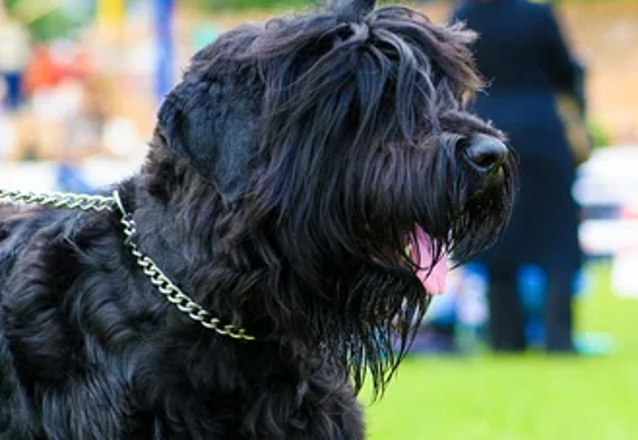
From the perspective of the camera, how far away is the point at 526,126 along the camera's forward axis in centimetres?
1161

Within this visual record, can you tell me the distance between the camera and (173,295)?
11.4 ft

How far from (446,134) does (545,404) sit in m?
6.35

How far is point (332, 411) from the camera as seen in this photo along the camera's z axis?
140 inches

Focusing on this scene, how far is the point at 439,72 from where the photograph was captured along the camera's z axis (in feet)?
11.9

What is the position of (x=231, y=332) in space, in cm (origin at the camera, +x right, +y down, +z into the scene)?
(-19, 24, 344)

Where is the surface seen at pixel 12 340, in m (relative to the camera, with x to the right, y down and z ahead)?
(-0.69, 0.27, 3.62)

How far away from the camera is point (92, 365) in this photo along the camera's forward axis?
11.4ft

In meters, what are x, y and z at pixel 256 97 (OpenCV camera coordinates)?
(-0.14, -0.27, 3.51)

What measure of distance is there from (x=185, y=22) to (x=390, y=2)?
29.7 meters

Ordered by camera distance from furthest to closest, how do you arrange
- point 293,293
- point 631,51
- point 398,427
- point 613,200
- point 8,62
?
point 631,51 > point 8,62 > point 613,200 > point 398,427 > point 293,293

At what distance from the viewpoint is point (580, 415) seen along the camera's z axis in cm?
911

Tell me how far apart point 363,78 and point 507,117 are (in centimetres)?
816

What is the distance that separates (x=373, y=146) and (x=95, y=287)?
70 cm

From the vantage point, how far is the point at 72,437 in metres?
3.48

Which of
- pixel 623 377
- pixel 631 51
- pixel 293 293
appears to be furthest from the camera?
pixel 631 51

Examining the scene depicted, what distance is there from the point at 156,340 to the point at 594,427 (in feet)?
18.5

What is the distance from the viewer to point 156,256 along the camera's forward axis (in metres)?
3.56

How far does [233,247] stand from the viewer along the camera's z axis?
3428 millimetres

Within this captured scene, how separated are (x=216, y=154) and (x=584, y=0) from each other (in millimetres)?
30462

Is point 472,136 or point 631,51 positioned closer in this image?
point 472,136

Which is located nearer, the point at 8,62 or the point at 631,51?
the point at 8,62
